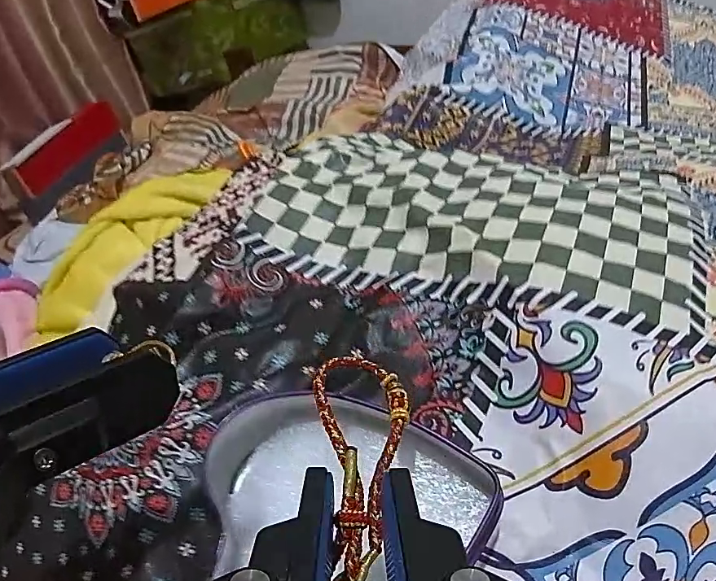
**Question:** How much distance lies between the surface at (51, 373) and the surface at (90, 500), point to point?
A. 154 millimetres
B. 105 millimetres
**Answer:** B

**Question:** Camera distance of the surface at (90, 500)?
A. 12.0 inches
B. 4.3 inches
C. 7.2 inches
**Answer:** C

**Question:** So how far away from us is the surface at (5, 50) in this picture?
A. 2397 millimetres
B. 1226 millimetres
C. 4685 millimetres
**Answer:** B

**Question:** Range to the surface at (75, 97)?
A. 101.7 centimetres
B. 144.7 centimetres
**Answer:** B

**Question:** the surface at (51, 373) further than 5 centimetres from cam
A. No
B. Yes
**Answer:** B

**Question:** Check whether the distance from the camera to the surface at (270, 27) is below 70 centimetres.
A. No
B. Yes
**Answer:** A

